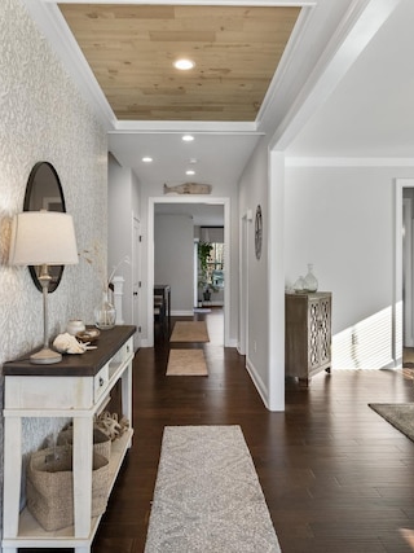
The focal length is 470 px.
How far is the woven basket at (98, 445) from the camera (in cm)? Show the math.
Endpoints: (58, 433), (111, 447)
Actual size ≈ 29.4 cm
Apparent size = √((111 - 58)² + (447 - 433)²) = 55 px
Distance from the camera = focal length · actual size / apparent size = 470 · 29.4 / 55 = 251.2 cm
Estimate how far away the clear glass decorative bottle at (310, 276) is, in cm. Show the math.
Endpoints: (308, 264), (314, 292)
Actual size ≈ 32.5 cm
Apparent size = √((314 - 308)² + (292 - 264)²) = 29 px
Distance from the camera = focal length · actual size / apparent size = 470 · 32.5 / 29 = 526.7 cm
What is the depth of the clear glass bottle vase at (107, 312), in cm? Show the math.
Endpoints: (106, 289), (106, 329)
Actual size ≈ 26.1 cm
Apparent size = 329 - 289 = 40 px
Distance from the camera = focal length · actual size / apparent size = 470 · 26.1 / 40 = 306.7 cm
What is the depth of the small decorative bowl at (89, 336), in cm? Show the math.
Endpoints: (75, 335), (99, 335)
Actual size ≈ 13.0 cm
Apparent size = 99 - 75 = 24 px
Distance from the camera = focal length · actual size / apparent size = 470 · 13.0 / 24 = 254.6 cm
